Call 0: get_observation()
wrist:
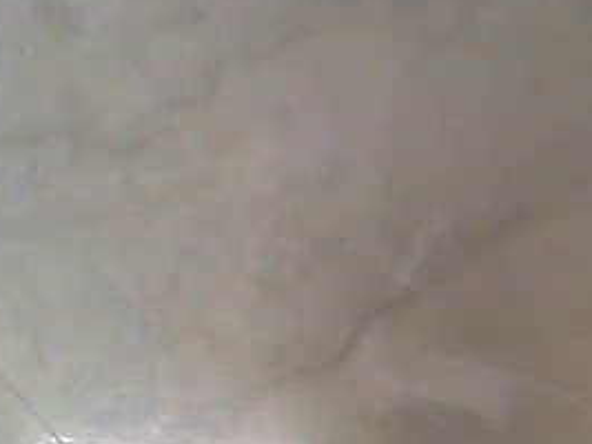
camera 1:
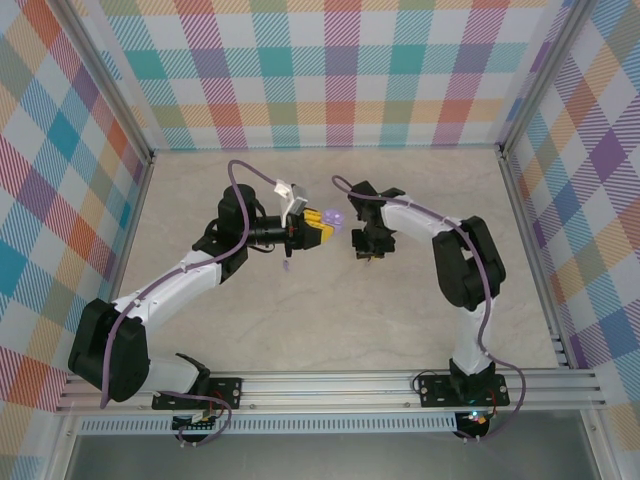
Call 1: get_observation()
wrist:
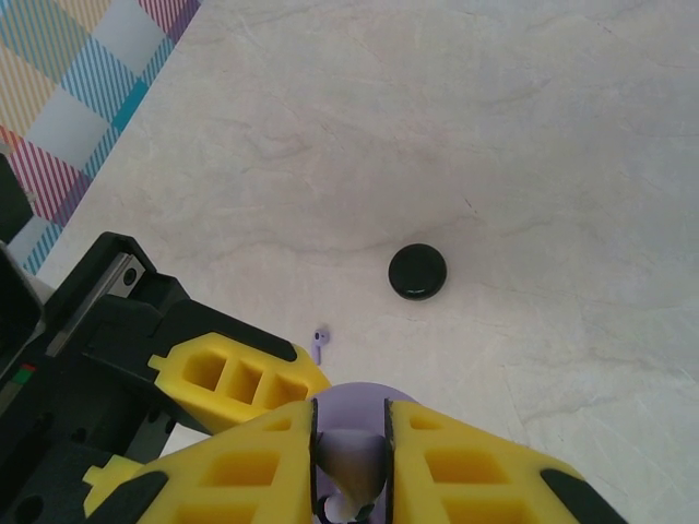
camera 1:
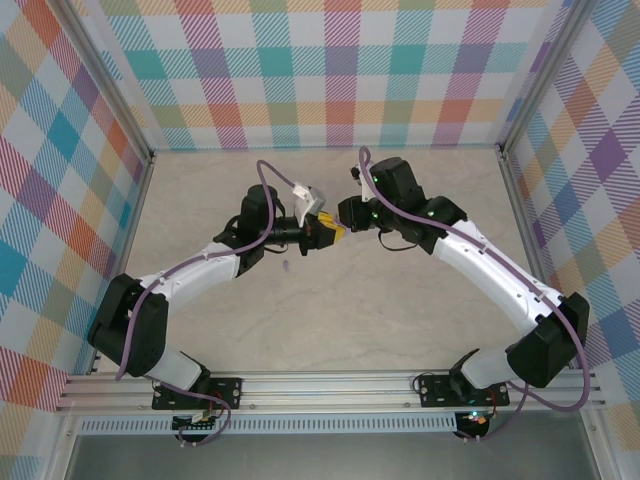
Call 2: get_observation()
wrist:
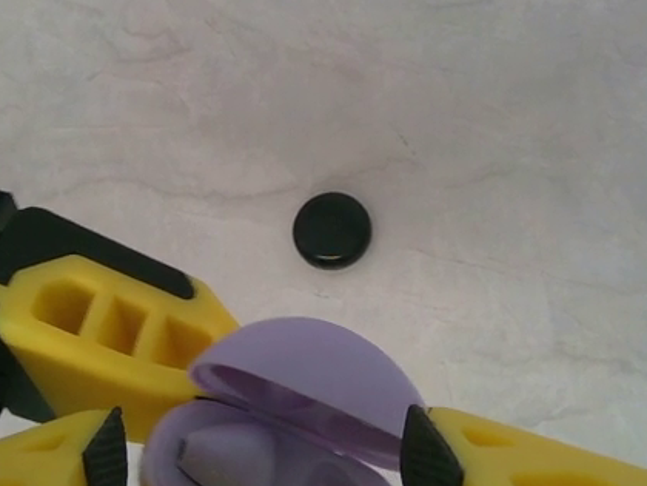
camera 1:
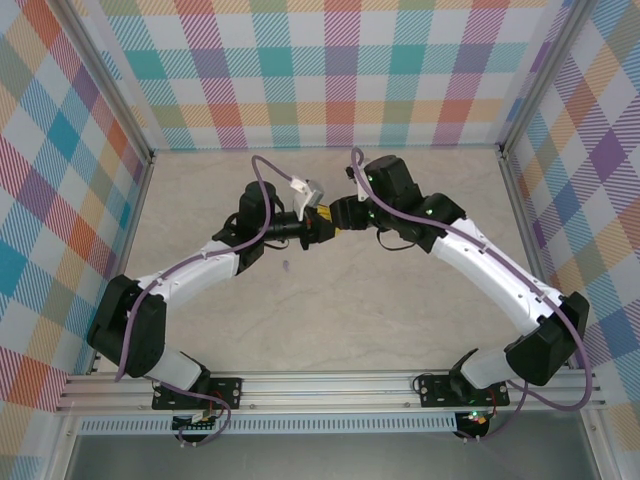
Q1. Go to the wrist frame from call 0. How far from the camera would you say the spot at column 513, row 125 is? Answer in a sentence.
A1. The photo places the spot at column 513, row 125 at a depth of 91 millimeters.

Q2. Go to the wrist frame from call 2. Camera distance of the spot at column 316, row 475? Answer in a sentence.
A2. Seen from the camera, the spot at column 316, row 475 lies at a depth of 109 millimeters.

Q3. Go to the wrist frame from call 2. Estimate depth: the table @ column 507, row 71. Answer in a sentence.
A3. Judging by eye, the table @ column 507, row 71 is 406 millimeters from the camera.

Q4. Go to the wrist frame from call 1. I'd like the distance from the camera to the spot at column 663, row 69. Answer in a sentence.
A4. Along the camera's viewing axis, the spot at column 663, row 69 is 357 millimeters out.

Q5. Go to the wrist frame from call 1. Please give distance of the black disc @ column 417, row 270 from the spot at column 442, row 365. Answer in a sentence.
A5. Going straight from the black disc @ column 417, row 270 to the spot at column 442, row 365 covers 80 millimeters.

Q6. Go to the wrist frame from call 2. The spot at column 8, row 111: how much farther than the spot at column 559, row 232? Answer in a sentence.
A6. With the spot at column 559, row 232 set to zero depth, the spot at column 8, row 111 sits at 112 millimeters.

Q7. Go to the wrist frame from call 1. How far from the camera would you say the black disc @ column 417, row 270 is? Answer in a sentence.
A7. In camera coordinates, the black disc @ column 417, row 270 has a depth of 361 millimeters.

